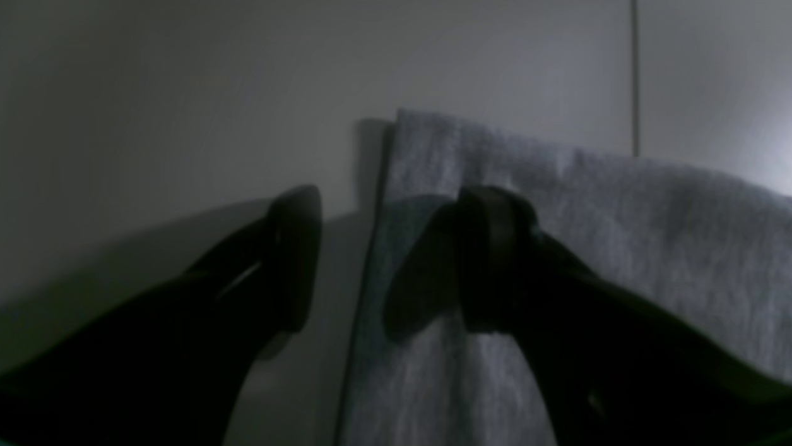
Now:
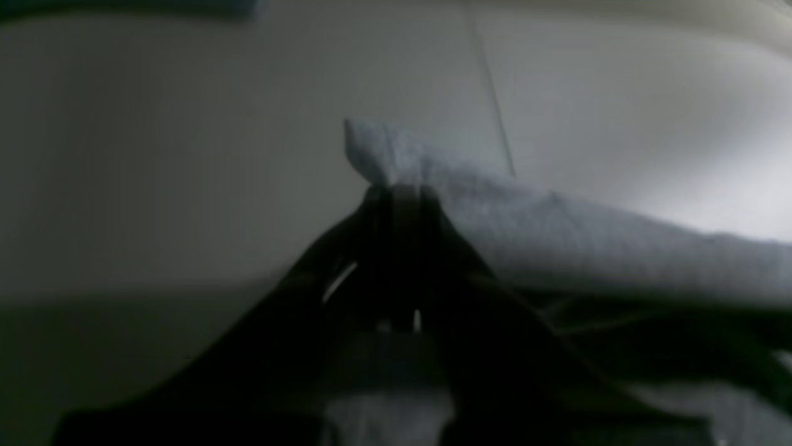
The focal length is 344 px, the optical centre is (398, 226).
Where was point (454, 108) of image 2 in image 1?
[531, 75]
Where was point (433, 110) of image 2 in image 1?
[481, 82]
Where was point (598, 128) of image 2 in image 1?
out of view
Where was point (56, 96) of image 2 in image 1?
out of view
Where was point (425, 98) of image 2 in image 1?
[467, 51]
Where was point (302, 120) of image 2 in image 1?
[195, 124]
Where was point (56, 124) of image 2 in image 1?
out of view
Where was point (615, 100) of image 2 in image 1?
out of view
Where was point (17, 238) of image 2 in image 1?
out of view
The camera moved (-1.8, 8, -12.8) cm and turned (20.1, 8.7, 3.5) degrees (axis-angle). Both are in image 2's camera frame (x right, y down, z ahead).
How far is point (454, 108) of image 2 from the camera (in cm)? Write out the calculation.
Same point in image 1: (531, 75)
Lens distortion: small
With the camera's turn undone = (531, 75) rotated by (-20.1, -8.7, -3.5) degrees = (460, 203)
Shift in y = 203 - 108 = 95 px
Pixels from centre = 203 - 226 = -23 px
Depth = (focal length * move down - pixels from centre * move ahead) / shift = (344 * 8 - (-23) * (-12.8)) / 95 = (2752 - 294.4) / 95 = 2457.6 / 95 = 25.9 cm
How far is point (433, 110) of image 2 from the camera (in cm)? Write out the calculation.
Same point in image 1: (481, 82)
Lens distortion: small
With the camera's turn undone = (481, 82) rotated by (-20.1, -8.7, -3.5) degrees = (418, 209)
Shift in y = 209 - 110 = 99 px
Pixels from centre = 209 - 226 = -17 px
Depth = (focal length * move down - pixels from centre * move ahead) / shift = (344 * 8 - (-17) * (-12.8)) / 99 = (2752 - 217.6) / 99 = 2534.4 / 99 = 25.6 cm
